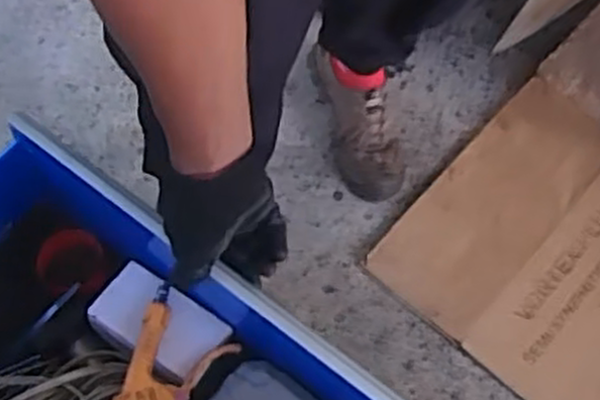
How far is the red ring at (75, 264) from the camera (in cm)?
78.9
